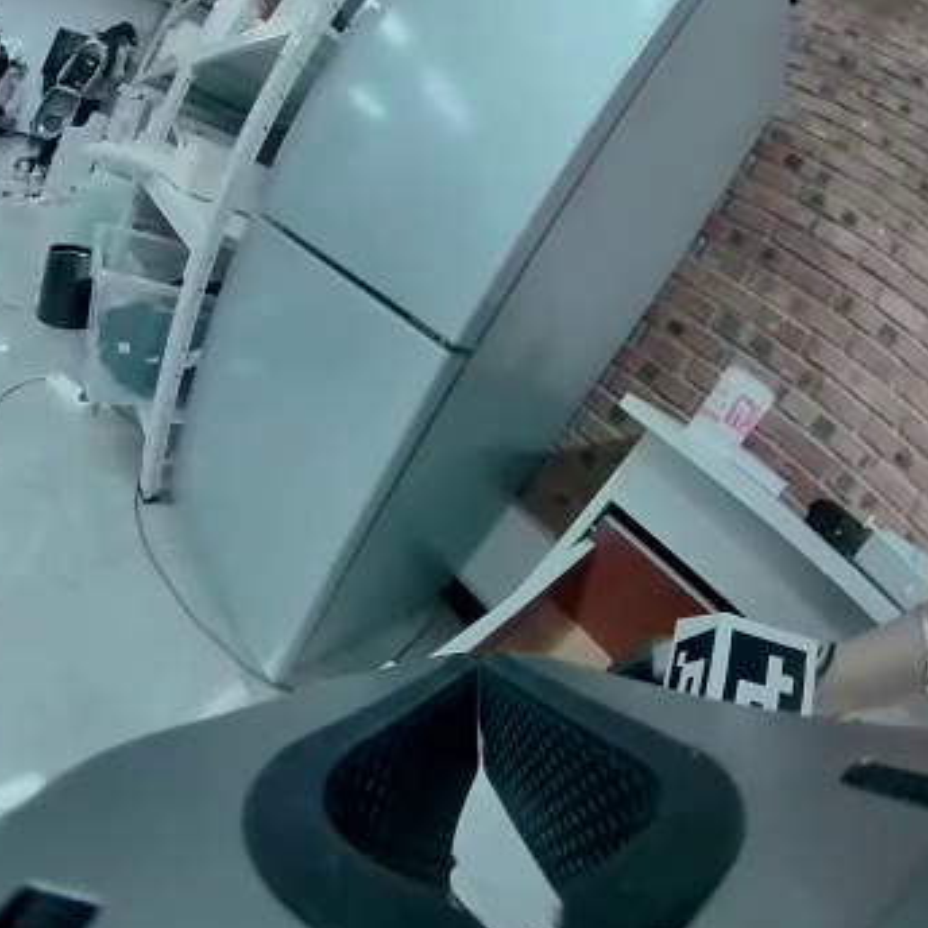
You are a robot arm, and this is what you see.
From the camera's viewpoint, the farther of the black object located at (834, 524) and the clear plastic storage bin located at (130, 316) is the clear plastic storage bin.
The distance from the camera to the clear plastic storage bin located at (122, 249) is 0.81 metres.
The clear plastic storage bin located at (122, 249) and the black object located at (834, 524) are 1.66 metres apart.
